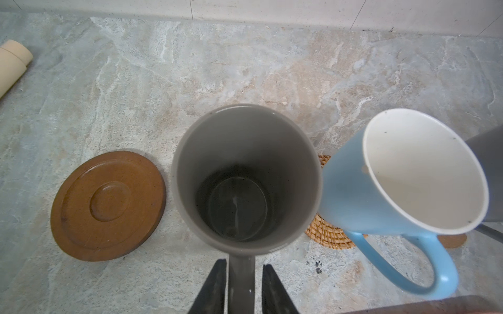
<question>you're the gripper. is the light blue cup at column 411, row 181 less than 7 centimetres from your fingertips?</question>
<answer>no</answer>
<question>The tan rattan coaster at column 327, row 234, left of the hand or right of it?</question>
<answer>right</answer>
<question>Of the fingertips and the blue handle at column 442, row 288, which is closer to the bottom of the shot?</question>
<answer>the blue handle at column 442, row 288</answer>
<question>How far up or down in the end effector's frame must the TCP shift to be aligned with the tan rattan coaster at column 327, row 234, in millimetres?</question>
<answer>down: 65 millimetres</answer>
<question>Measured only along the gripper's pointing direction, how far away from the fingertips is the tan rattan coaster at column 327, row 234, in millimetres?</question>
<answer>roughly 79 millimetres</answer>
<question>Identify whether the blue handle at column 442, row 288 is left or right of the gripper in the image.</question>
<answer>right</answer>
